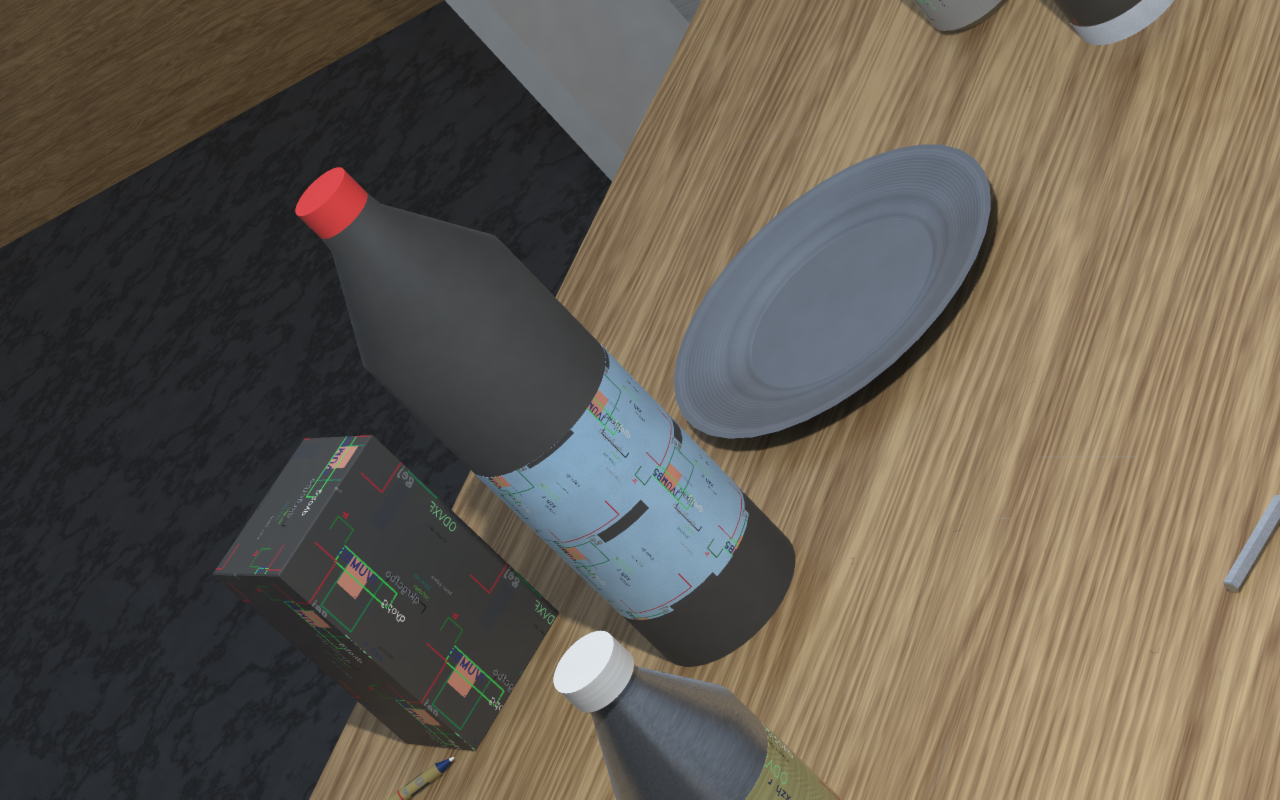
(1) I need the actual distance from the bottle at <553, 424> to the box at <388, 592>, not the on-screen one.
a. 0.6 ft
b. 0.3 ft
Solution: a. 0.6 ft
(2) I need the actual distance from the plate at <832, 291> to the surface at <495, 714>, not the on-screen one.
a. 0.5 ft
b. 1.0 ft
Solution: b. 1.0 ft
(3) I need the actual distance from the surface at <756, 415> to the surface at <791, 417>, not the on-screen one.
Solution: 0.1 ft
(4) I need the actual distance from the surface at <647, 787> to the surface at <1194, 383>, not the on-screen one.
a. 0.7 ft
b. 1.2 ft
c. 2.1 ft
Solution: b. 1.2 ft
(5) I need the actual distance from the surface at <903, 776> to the surface at <460, 625>, not the on-screen one.
a. 1.1 ft
b. 5.0 ft
c. 0.5 ft
d. 2.3 ft
Solution: a. 1.1 ft
(6) The bottle at <553, 424> closer than the plate at <832, 291>?
a. No
b. Yes
Solution: b. Yes
